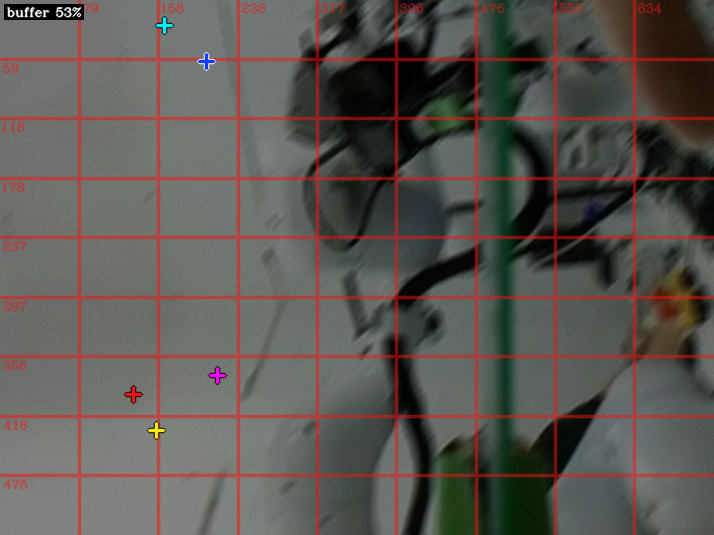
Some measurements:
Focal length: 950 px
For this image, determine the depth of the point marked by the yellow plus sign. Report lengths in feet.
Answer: 14.7 ft
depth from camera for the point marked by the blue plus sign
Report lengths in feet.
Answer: 15.8 ft
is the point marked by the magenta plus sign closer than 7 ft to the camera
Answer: no
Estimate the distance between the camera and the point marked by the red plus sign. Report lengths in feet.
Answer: 15.8 ft
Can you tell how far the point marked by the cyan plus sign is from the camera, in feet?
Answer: 15.5 ft
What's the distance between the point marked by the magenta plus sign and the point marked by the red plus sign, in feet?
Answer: 1.5 ft
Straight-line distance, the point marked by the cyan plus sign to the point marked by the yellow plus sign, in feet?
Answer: 6.7 ft
